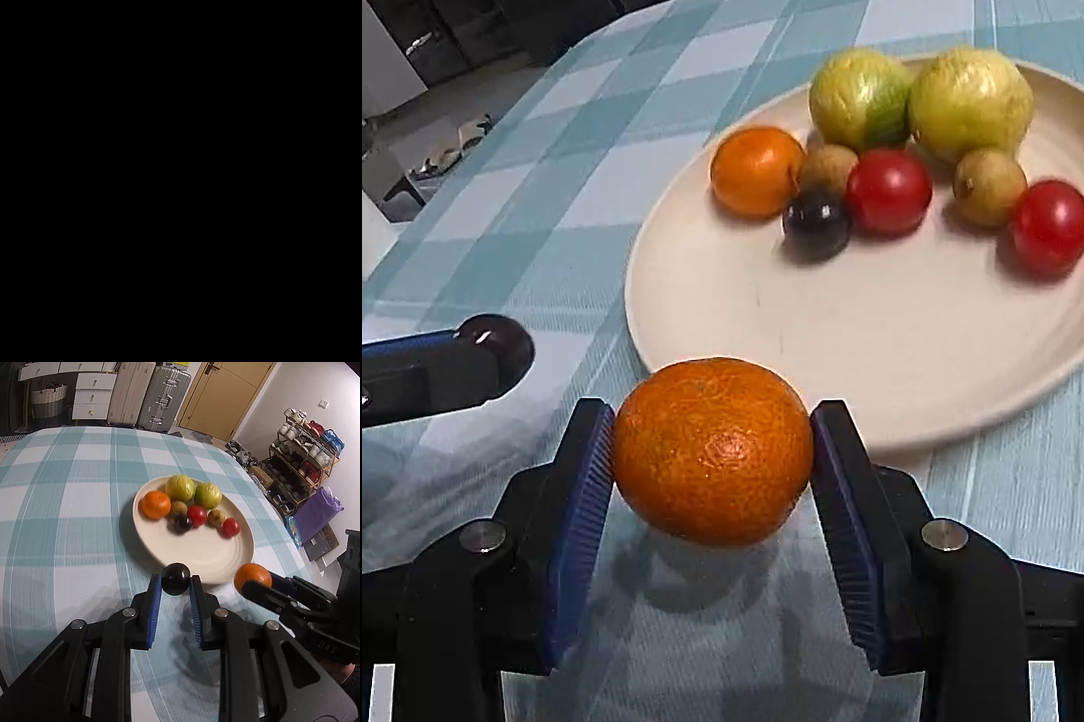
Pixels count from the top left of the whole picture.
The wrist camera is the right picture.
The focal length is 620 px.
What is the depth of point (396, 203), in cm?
167.6
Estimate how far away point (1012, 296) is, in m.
0.184
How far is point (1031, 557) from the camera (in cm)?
13.0
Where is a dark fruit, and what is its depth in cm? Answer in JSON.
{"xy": [506, 343], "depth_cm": 17.0}
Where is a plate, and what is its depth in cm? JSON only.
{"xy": [882, 367], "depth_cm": 19.0}
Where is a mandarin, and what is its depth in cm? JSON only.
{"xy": [713, 451], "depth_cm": 10.2}
